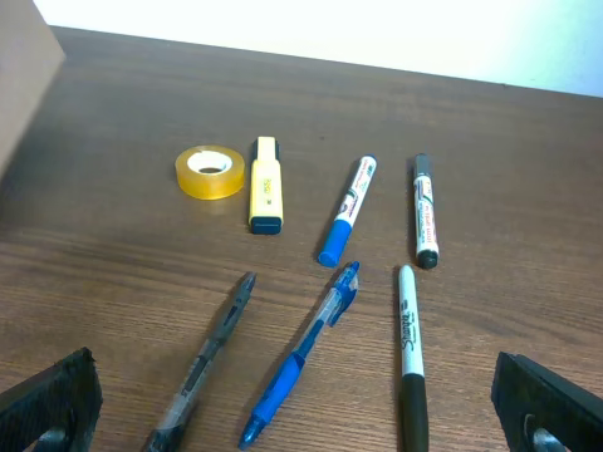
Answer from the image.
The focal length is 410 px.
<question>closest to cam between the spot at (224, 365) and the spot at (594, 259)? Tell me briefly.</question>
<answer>Closer: the spot at (224, 365)</answer>
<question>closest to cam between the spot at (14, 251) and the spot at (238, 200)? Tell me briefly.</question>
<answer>Closer: the spot at (14, 251)</answer>
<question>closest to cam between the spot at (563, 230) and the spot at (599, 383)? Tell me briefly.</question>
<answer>Closer: the spot at (599, 383)</answer>
